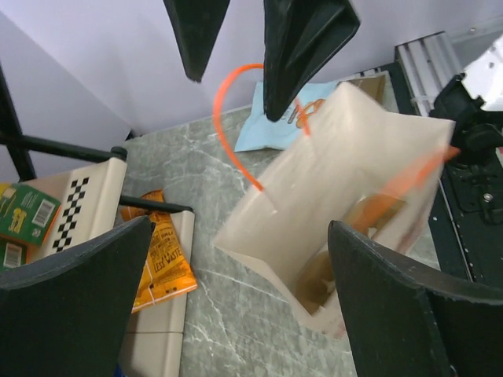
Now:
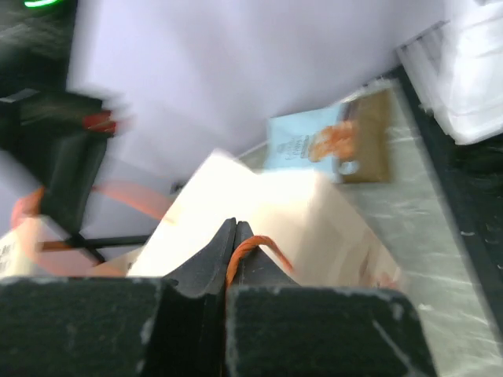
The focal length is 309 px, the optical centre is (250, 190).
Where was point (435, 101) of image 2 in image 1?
[428, 96]
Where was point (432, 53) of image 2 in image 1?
[431, 56]
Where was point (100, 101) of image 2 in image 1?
moved
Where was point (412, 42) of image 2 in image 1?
[413, 43]
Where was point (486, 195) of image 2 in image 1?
[464, 185]
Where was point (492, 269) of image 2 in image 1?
[460, 251]
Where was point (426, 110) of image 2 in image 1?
[418, 103]
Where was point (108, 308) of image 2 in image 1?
on the gripper
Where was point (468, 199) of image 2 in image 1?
[447, 186]
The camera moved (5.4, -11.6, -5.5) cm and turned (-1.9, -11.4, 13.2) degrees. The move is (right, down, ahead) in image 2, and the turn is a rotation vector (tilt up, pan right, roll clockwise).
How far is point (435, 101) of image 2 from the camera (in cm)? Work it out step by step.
In image 1: (428, 96)
Lens distortion: small
Without the rotation = (428, 96) rotated by (1.9, 11.4, -13.2) degrees = (491, 18)
Parallax in y = 18 - 101 = -83 px
Pixels from centre = 18 - 190 = -172 px
Depth = (focal length * move down - pixels from centre * move ahead) / parallax = (309 * (-11.6) - (-172) * (-5.5)) / (-83) = (-3584.4 - 946) / (-83) = -4530.4 / (-83) = 54.6 cm
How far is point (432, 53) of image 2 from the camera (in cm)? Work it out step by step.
In image 1: (431, 56)
Lens distortion: small
Without the rotation = (431, 56) rotated by (1.9, 11.4, -13.2) degrees = (484, -29)
Parallax in y = -29 - 53 = -82 px
Pixels from centre = -29 - 190 = -219 px
Depth = (focal length * move down - pixels from centre * move ahead) / parallax = (309 * (-11.6) - (-219) * (-5.5)) / (-82) = (-3584.4 - 1204.5) / (-82) = -4788.9 / (-82) = 58.4 cm
